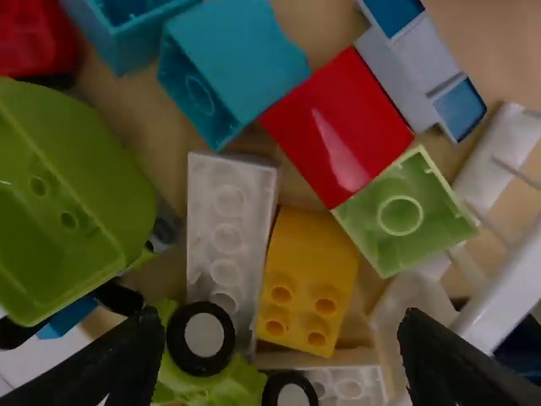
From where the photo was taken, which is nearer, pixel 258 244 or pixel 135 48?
pixel 135 48

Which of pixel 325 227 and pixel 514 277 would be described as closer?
pixel 514 277

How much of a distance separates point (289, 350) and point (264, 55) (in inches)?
4.86

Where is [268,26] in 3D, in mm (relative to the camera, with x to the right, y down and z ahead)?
(-3, -51, 93)

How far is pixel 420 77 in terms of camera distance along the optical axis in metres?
0.091

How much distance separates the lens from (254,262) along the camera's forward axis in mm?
126

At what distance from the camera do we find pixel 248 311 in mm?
137

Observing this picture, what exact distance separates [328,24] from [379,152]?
4.5 cm

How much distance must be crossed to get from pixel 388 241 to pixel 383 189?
19 millimetres

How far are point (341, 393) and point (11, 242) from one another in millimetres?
149

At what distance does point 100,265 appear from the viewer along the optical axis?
0.109 m

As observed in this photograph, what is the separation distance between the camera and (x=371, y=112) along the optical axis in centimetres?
9.1

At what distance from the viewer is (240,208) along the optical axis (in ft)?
0.394

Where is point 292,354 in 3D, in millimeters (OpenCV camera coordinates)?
(6, 67, 149)

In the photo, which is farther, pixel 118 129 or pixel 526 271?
pixel 118 129

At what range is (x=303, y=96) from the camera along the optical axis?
88mm

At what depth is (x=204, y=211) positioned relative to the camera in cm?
12.4
